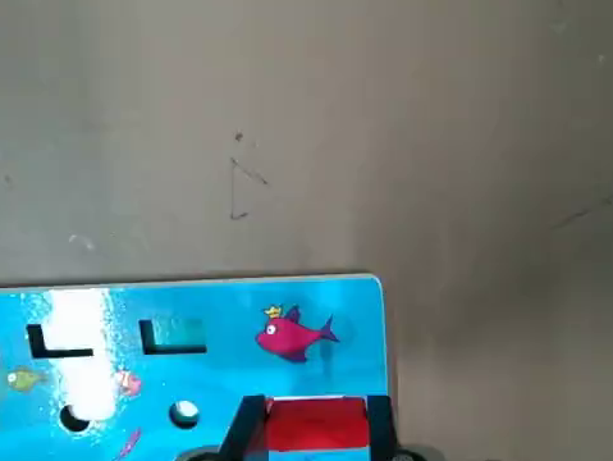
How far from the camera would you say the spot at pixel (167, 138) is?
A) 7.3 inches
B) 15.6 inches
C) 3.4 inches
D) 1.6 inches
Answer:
A) 7.3 inches
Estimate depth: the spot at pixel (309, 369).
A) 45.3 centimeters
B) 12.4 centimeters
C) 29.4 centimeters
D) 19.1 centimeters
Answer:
D) 19.1 centimeters
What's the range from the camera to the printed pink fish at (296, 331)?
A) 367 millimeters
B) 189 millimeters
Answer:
B) 189 millimeters
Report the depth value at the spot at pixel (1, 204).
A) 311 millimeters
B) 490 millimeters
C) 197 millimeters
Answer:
C) 197 millimeters
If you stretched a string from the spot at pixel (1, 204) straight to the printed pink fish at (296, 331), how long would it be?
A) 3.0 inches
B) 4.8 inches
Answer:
B) 4.8 inches
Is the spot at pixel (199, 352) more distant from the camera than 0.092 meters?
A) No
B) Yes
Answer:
B) Yes
